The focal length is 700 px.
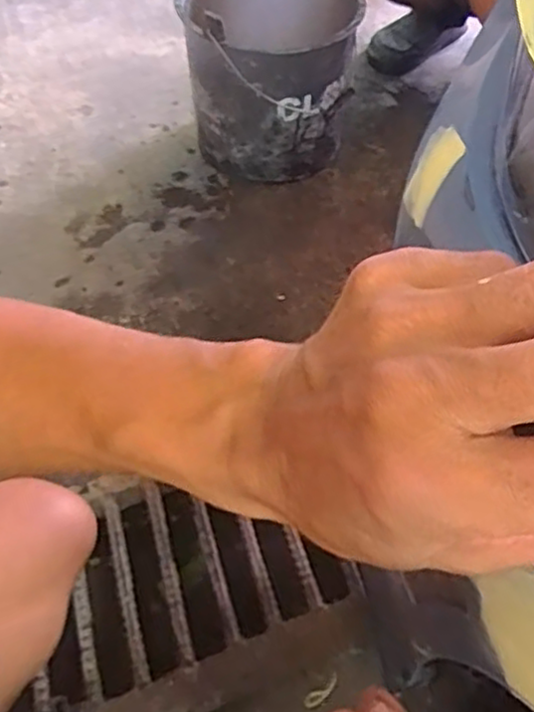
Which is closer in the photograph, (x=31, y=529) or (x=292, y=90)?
(x=31, y=529)

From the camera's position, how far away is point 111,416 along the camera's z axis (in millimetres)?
266

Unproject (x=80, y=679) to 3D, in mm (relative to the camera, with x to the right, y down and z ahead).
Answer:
(-193, 328, 858)

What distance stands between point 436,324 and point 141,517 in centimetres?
89.2

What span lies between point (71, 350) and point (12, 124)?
1.194m

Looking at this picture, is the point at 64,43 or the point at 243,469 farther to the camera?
the point at 64,43

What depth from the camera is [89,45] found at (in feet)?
4.716

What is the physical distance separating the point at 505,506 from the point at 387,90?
1305mm

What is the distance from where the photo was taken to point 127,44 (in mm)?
1448

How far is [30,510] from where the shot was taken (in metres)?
0.658

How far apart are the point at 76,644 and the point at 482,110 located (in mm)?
738

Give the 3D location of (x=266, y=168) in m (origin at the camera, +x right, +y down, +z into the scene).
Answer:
(-0.002, -0.329, 1.178)

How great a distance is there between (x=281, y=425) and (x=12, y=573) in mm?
467

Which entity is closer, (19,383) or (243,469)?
(243,469)

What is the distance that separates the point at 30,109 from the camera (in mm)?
1327

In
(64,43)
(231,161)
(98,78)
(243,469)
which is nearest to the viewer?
(243,469)

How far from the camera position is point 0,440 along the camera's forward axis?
297mm

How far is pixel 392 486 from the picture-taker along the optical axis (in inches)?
6.93

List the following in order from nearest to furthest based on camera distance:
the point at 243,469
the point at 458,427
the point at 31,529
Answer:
1. the point at 458,427
2. the point at 243,469
3. the point at 31,529

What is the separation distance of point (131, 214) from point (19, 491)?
0.621 meters

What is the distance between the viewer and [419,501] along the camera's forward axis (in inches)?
6.87

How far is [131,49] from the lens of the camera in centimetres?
142.5

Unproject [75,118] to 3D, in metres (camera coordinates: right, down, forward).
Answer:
(-0.367, -0.458, 1.306)
